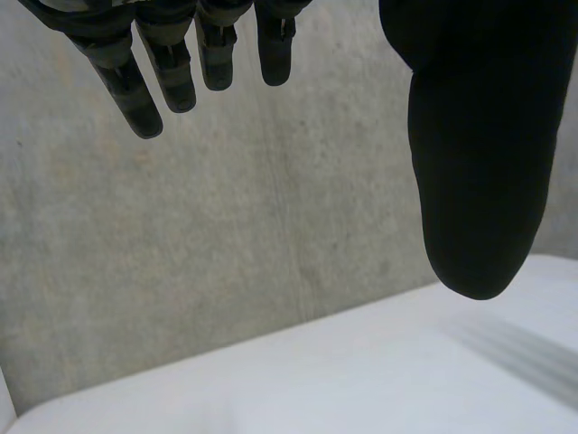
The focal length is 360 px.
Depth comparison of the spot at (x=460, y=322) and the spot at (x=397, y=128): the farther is the spot at (x=397, y=128).
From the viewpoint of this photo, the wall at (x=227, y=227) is 0.72 m away.
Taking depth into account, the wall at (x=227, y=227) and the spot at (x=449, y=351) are 0.46 m apart.
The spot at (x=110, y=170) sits 0.66 m from the camera.
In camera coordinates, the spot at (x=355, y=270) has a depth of 0.81 m.
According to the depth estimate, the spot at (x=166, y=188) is 0.69 m from the camera.
